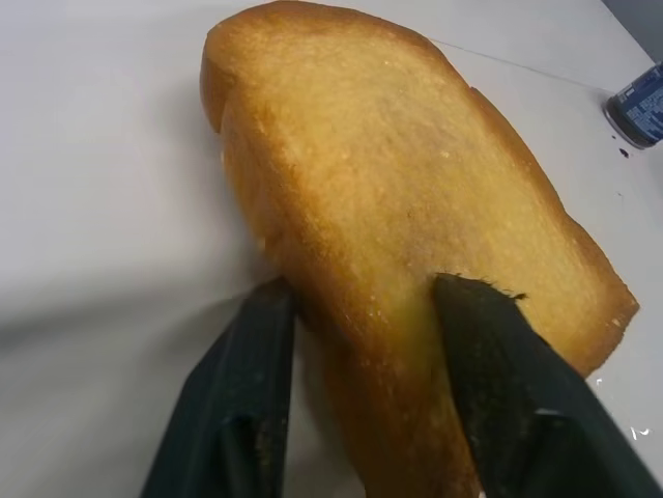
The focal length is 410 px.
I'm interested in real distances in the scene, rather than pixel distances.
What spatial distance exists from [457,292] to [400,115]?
60 mm

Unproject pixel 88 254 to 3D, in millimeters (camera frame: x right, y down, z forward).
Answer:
(-54, 0, 91)

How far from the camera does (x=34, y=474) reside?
7.3 cm

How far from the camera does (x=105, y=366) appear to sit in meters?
0.086

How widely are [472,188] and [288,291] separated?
0.070 m

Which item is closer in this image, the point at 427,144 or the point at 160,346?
the point at 160,346

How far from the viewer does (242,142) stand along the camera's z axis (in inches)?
3.79

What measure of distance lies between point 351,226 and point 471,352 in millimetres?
37

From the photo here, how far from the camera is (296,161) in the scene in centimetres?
9.4

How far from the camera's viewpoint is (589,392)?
66 millimetres

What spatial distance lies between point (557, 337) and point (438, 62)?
0.103m

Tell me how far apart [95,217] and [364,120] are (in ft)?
0.235

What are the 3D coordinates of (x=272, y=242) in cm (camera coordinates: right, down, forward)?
(-1.3, -0.3, 9.4)

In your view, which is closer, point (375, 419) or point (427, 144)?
point (375, 419)

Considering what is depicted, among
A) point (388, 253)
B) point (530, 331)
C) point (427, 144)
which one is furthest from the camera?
point (427, 144)

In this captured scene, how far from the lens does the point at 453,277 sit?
0.319ft

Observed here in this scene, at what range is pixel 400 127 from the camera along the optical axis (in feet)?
0.391

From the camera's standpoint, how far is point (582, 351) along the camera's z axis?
0.398ft

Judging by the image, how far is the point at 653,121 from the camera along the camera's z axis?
1.088 ft

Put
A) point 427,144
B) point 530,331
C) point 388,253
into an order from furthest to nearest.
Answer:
point 427,144
point 388,253
point 530,331

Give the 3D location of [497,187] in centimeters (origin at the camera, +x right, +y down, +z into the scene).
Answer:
(5.5, -2.2, 13.3)

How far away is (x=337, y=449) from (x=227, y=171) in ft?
0.231
